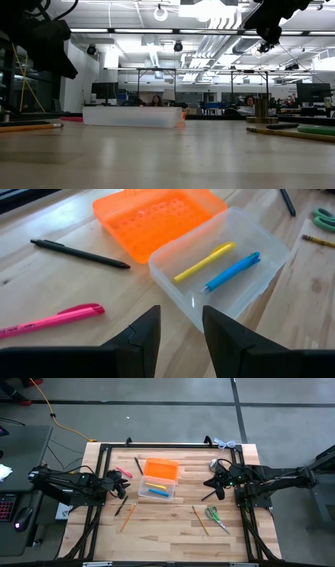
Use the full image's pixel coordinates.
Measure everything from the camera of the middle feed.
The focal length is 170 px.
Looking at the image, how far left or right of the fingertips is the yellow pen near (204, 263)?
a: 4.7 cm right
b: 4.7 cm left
a

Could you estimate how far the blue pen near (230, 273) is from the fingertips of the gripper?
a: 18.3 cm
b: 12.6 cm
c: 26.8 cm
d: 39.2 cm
a

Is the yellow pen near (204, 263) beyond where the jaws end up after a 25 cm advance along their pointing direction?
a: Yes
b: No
b

